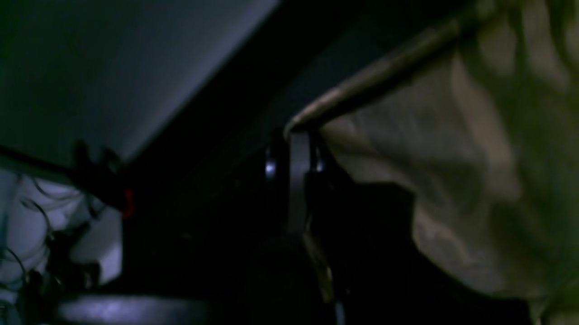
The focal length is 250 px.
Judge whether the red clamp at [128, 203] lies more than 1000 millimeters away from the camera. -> No.
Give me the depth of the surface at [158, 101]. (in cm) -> I'd estimate 51.4 centimeters.
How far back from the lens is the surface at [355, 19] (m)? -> Estimated at 0.273 meters.
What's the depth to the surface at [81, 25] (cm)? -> That's 38.1 centimeters.
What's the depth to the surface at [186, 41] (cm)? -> It's roughly 45.6 centimeters from the lens.
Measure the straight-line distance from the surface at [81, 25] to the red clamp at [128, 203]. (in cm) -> ~30.2 centimeters
